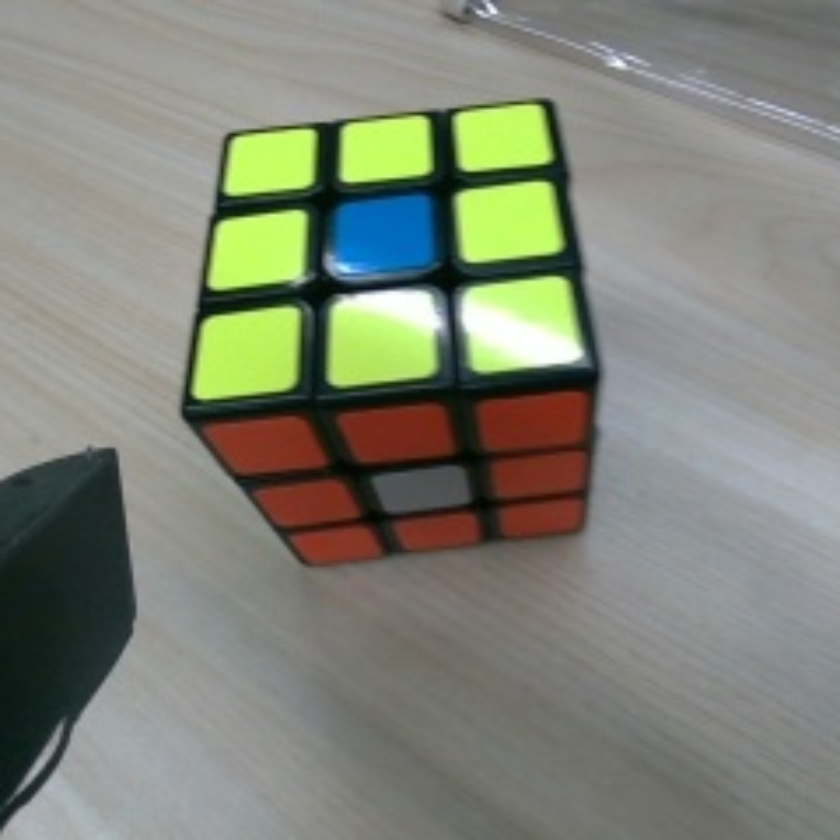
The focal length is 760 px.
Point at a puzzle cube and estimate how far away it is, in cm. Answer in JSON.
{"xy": [397, 369], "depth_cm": 10.1}
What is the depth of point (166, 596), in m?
0.149
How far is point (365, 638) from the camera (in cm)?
14.1
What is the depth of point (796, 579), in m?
0.137
